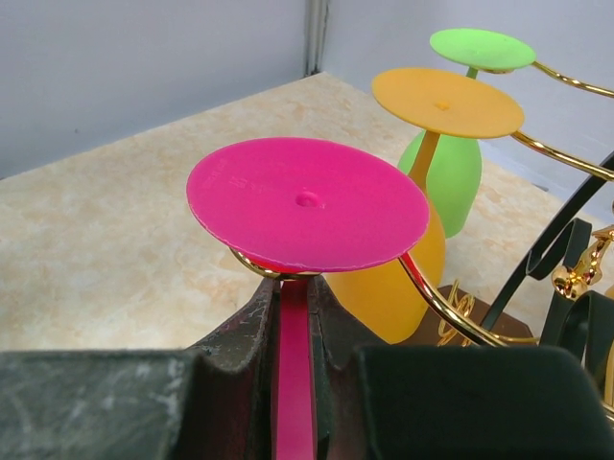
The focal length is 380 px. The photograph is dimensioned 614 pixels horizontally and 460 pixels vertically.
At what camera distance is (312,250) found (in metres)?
0.105

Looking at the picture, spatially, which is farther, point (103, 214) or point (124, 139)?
point (124, 139)

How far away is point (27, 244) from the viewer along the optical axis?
0.450 metres

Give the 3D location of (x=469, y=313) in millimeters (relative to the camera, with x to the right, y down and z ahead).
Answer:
(178, 88, 409)

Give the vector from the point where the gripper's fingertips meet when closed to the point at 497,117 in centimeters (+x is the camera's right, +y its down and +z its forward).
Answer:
(9.5, -7.6, 2.9)

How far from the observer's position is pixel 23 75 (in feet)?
1.739

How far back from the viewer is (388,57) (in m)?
0.732

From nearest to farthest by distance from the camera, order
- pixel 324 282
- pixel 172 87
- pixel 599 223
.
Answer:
pixel 324 282 < pixel 599 223 < pixel 172 87

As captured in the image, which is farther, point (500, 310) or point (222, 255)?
point (222, 255)

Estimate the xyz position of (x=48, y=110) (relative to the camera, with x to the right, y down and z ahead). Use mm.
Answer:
(-400, -190, 574)

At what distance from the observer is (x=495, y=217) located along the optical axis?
534 millimetres

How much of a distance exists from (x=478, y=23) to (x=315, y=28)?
0.351 meters

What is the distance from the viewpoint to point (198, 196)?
115mm

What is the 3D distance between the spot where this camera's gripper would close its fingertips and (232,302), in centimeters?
28.0

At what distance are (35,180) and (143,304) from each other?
0.288 m

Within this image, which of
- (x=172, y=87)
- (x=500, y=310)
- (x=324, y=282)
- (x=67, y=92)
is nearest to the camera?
(x=324, y=282)

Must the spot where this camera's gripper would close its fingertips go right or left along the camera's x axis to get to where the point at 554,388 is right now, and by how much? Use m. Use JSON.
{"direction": "right", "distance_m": 0.025}

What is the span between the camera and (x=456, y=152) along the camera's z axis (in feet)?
1.142

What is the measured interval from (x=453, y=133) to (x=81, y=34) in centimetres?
60.5

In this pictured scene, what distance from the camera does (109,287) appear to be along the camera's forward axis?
416mm

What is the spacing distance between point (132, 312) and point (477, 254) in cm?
41.7

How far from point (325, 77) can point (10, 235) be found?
0.639 m

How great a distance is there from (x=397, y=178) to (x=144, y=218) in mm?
436

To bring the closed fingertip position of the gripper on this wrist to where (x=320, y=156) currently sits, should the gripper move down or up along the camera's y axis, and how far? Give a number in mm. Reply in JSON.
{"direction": "up", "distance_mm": 48}

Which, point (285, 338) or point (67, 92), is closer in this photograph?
point (285, 338)

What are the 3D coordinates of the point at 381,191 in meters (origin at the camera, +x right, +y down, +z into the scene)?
(0.025, -0.014, 0.126)

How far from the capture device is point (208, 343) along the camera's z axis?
83mm
